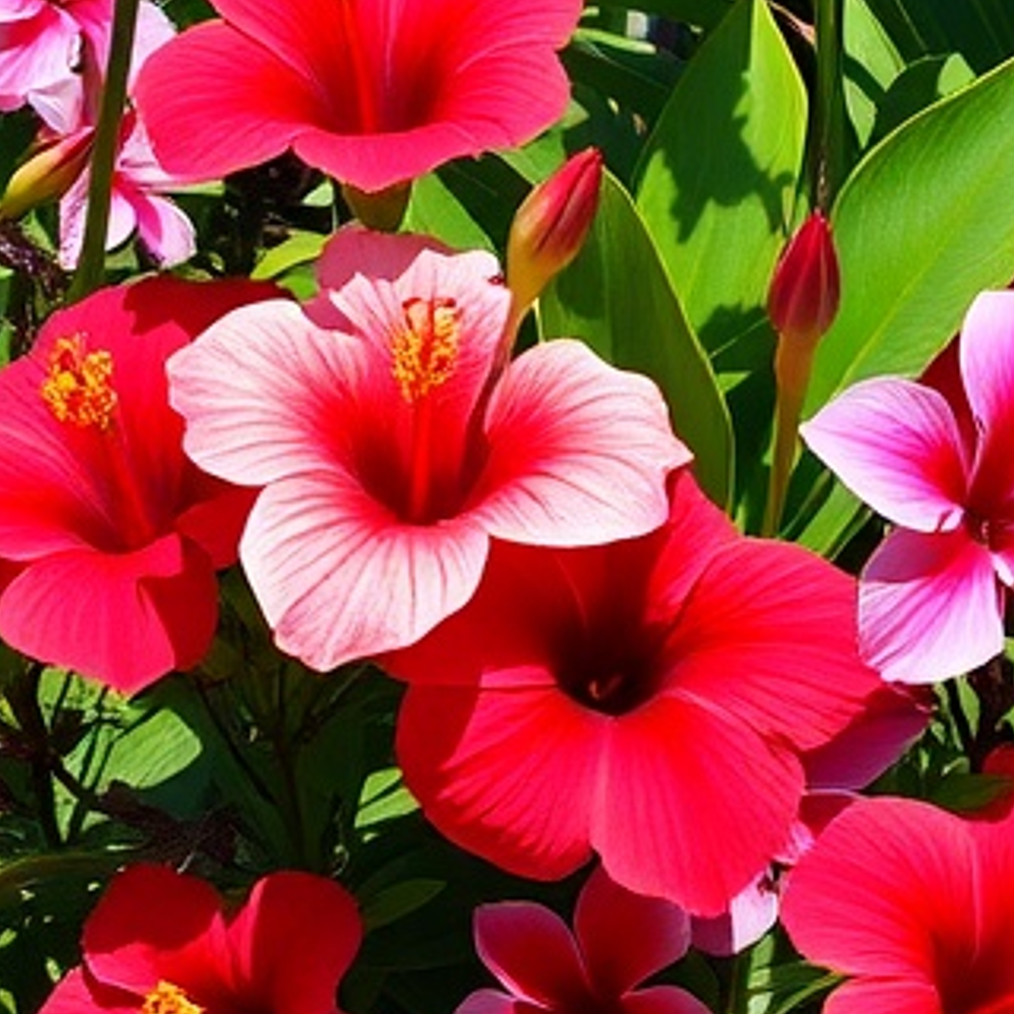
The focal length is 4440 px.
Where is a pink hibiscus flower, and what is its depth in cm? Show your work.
Pixel: (413, 448)
Edge pixels: (191, 448), (679, 442)
Apparent size = √((679 - 191)² + (448 - 442)²) = 488 px
True size ≈ 12.2 cm
Depth = focal length × true size / apparent size = 4440 × 12.2 / 488 = 111.0 cm
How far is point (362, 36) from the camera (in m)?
1.192
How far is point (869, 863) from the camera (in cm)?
112.5
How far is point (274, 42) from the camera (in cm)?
118.2
